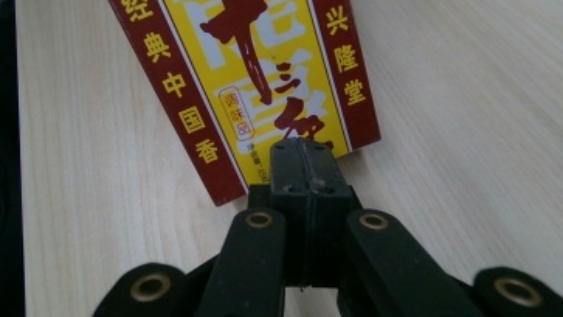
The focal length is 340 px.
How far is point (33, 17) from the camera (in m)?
0.189
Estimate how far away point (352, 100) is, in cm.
11.0
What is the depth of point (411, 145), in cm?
12.3
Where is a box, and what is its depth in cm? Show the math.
Location: (234, 70)
Endpoints: (150, 80), (348, 0)
Span in pixels = sqrt((348 - 150)^2 + (80 - 0)^2) = 214 px
True span: about 5.8 cm
Depth = focal length * true span / span in pixels = 340 * 5.8 / 214 = 9.2 cm
